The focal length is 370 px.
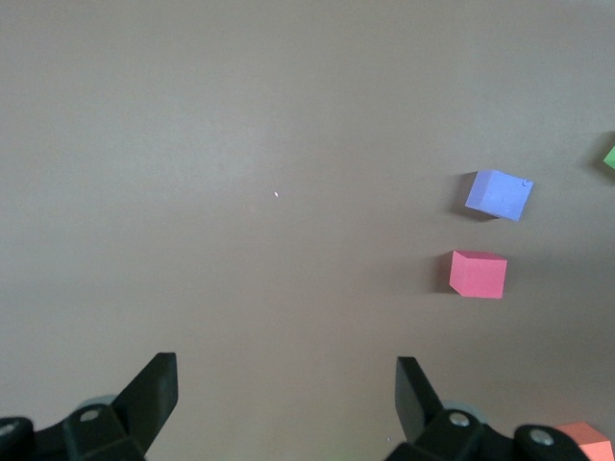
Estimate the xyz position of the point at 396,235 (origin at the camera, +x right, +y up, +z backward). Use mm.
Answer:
(141, -2, -611)

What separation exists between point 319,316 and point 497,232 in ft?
1.062

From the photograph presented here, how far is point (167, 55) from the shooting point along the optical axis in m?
0.585

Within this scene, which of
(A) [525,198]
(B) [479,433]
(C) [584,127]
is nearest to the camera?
(B) [479,433]

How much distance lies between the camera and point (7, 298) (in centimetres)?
65.7

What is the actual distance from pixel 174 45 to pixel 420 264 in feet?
1.734

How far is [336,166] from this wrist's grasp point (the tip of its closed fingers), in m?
0.470

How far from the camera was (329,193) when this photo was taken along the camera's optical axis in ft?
1.986

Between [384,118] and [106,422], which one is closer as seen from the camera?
[106,422]

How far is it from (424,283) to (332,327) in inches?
6.76

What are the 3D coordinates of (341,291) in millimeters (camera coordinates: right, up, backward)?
(52, -96, -628)

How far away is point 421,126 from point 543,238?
0.889 ft

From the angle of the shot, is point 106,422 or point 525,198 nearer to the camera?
point 106,422

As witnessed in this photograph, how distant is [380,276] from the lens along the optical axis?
2.041ft

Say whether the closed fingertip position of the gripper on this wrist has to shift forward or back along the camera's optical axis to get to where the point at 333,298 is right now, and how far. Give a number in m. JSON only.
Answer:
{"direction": "forward", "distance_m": 0.466}

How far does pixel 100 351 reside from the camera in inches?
26.17

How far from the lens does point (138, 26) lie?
1.906 feet

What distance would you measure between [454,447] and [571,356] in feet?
2.257

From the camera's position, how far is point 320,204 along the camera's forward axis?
60.8 centimetres

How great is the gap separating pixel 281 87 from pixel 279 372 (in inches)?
18.85

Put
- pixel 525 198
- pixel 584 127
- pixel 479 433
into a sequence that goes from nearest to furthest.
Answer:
pixel 479 433 → pixel 525 198 → pixel 584 127

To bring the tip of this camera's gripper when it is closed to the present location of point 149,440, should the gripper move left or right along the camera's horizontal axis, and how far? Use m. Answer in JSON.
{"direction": "left", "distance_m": 0.044}

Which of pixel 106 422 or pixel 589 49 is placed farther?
pixel 589 49

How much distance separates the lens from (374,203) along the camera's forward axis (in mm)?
605

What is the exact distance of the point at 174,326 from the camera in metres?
0.651

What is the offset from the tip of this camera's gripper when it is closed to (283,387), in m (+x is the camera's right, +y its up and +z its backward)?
(-0.037, -0.209, -0.494)

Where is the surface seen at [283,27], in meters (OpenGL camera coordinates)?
(-0.041, 0.320, -0.571)
